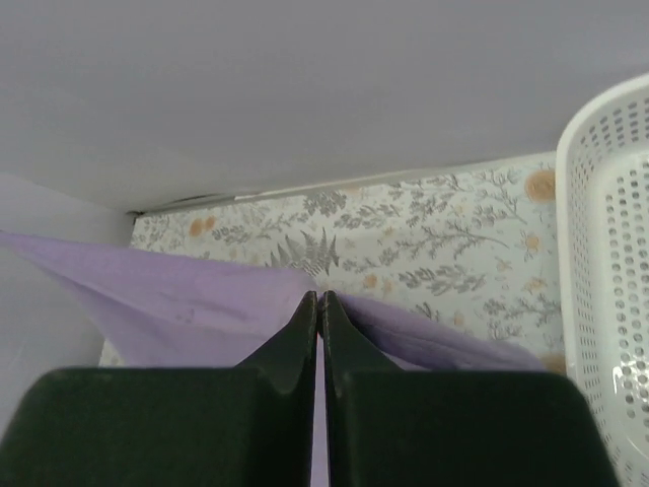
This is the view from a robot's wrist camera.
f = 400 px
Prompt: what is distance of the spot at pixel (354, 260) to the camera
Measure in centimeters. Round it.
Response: Depth: 56 centimeters.

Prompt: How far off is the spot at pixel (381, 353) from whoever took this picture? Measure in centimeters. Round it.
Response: About 9 centimeters.

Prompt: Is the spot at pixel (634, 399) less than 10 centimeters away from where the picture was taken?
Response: no

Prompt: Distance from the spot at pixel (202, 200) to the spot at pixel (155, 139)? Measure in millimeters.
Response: Straight line: 222 millimeters.

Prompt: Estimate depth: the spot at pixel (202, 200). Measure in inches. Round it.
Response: Around 32 inches.

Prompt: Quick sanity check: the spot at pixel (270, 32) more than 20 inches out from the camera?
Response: no

